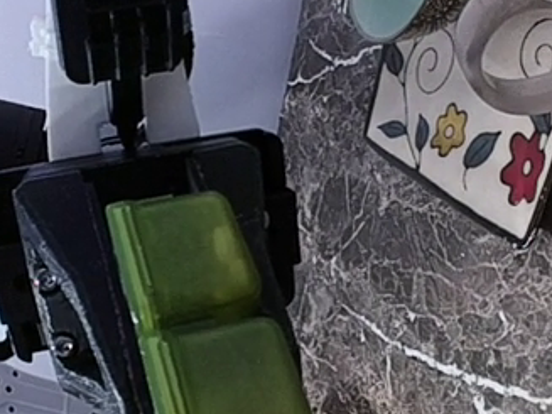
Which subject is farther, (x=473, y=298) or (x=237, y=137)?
(x=473, y=298)

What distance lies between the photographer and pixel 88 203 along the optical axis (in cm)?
14.2

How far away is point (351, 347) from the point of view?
1.537ft

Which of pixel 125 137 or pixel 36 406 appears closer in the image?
pixel 125 137

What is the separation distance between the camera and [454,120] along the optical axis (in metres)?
0.357

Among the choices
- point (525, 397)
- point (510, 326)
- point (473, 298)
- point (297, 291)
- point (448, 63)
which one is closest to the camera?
point (525, 397)

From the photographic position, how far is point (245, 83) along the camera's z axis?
2.434 ft

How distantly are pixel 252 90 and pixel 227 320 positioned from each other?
2.203ft

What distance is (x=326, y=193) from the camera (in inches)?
21.87

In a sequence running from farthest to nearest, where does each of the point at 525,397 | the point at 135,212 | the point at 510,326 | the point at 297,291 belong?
the point at 297,291, the point at 510,326, the point at 525,397, the point at 135,212

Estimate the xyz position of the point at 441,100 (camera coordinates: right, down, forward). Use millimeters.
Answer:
(111, -70, 374)

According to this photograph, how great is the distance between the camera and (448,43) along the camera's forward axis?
37.1 centimetres

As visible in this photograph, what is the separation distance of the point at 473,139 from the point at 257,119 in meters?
0.450

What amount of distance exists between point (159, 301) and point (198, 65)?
65.8 centimetres

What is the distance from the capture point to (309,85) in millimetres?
629

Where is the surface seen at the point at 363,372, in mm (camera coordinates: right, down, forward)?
(70, 132, 446)

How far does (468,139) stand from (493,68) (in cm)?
4.6

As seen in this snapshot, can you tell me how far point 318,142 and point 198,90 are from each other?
8.41 inches

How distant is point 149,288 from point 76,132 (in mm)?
100

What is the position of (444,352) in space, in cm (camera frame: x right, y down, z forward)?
(10.9, 9.3, 35.5)

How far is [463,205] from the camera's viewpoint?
0.329 metres

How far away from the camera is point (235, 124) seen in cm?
75.2

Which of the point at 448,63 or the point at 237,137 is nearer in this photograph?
the point at 237,137
